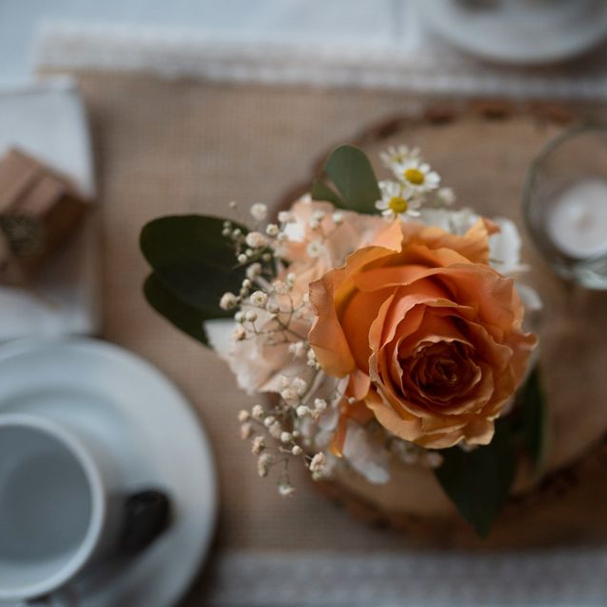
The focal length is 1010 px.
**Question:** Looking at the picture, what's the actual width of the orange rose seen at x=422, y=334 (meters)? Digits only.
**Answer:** 0.083

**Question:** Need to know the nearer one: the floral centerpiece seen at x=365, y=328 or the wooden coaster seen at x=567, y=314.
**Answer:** floral centerpiece

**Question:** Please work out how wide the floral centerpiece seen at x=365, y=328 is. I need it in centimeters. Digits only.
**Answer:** 16.9

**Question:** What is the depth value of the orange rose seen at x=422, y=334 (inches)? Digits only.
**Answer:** 14.4

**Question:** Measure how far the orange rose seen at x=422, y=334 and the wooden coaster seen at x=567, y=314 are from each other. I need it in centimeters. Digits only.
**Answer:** 18.9

